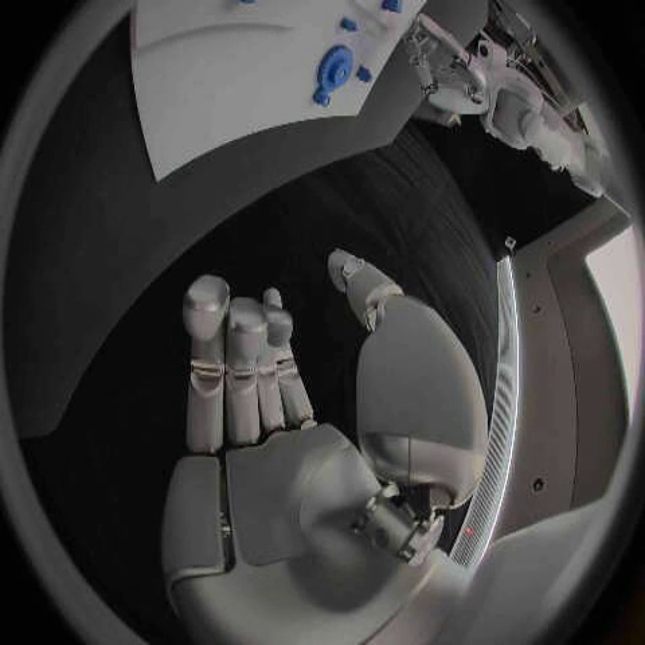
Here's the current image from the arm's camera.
Q: Identify whichever of the point at column 427, row 183 and the point at column 411, row 260 lies farther from the camera.
A: The point at column 427, row 183.
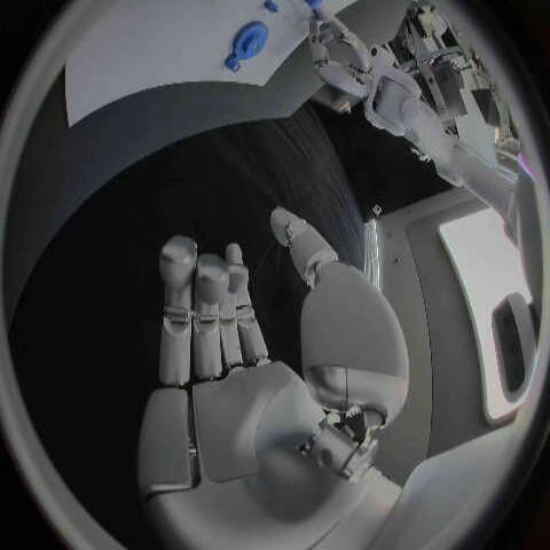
Q: Identify whichever of the point at column 303, row 174 and the point at column 202, row 119 lies farther from the camera.
A: The point at column 303, row 174.
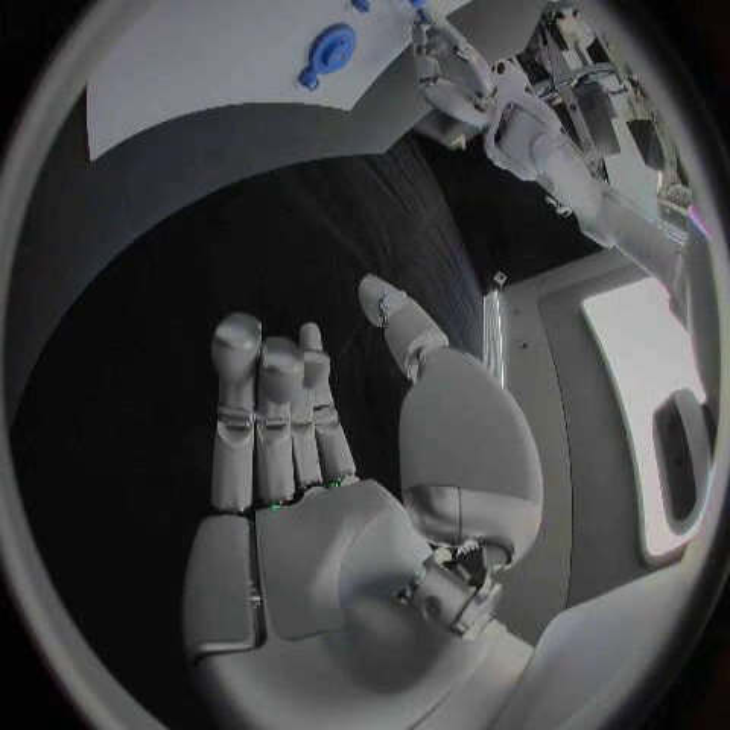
Q: Identify whichever of the point at column 368, row 204 and the point at column 367, row 137 lies farther from the camera.
A: The point at column 368, row 204.
